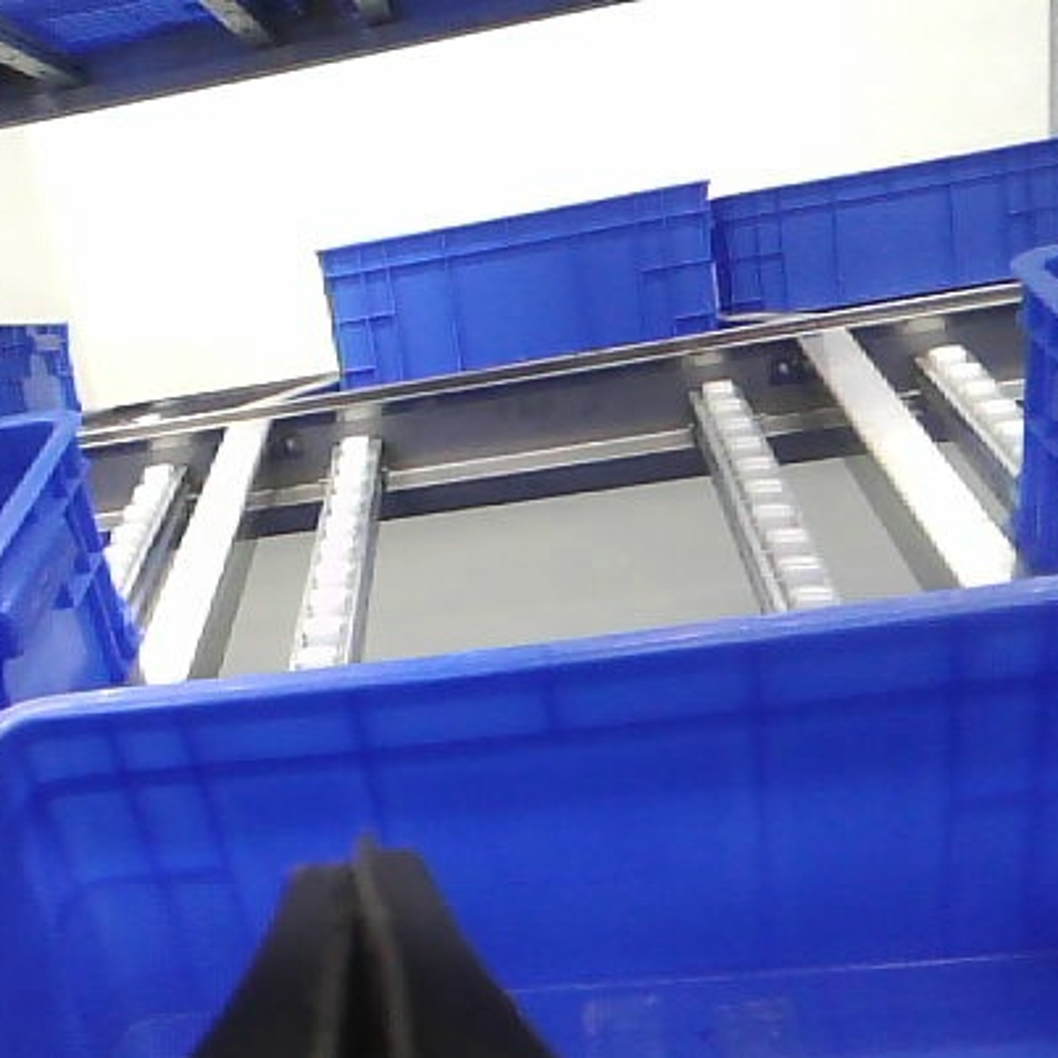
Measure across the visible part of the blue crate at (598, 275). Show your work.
True size ≈ 38.7 cm
Edge pixels: (332, 318), (709, 255)
Size in the image = √((709 − 332)² + (318 − 255)²) = 382 px
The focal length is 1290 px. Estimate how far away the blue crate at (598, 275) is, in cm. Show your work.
Depth = focal length × true size / size in the image = 1290 × 38.7 / 382 = 130.7 cm
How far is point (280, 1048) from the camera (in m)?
0.083
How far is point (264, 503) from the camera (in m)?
1.055
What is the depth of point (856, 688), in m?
0.431
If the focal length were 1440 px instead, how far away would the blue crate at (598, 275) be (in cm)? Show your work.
Depth = focal length × true size / size in the image = 1440 × 38.7 / 382 = 145.9 cm
